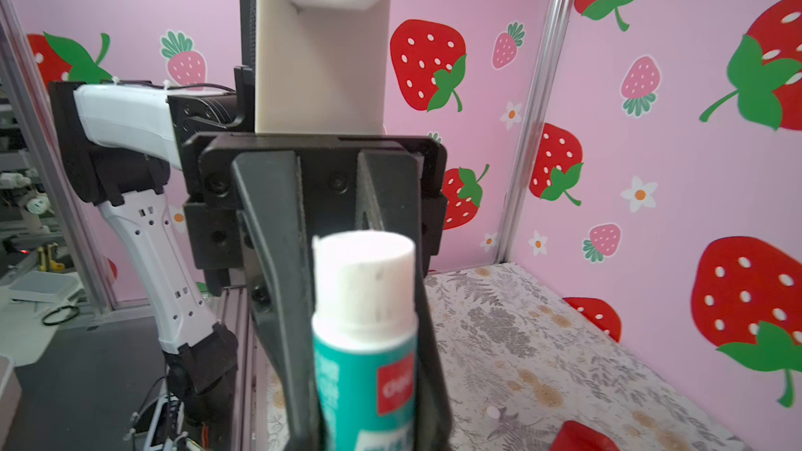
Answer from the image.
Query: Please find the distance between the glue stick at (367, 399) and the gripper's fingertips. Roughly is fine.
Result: 4 cm
